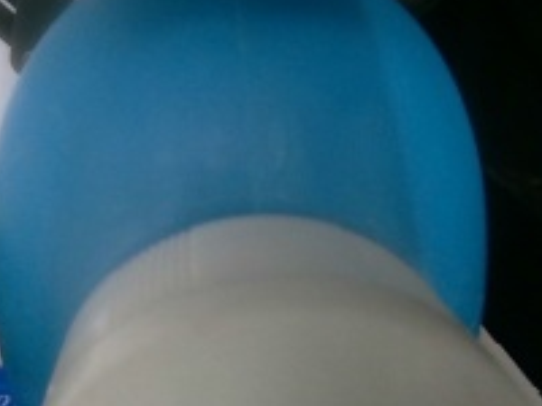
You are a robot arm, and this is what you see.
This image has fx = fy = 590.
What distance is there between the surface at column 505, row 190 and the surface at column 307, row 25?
~42 mm.
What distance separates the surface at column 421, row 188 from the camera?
~73 mm.
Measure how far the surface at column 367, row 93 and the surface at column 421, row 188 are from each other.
~13 mm.
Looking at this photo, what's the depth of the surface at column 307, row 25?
~71 mm.
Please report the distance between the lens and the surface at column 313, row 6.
~72 mm.
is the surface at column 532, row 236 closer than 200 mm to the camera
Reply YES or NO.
YES.
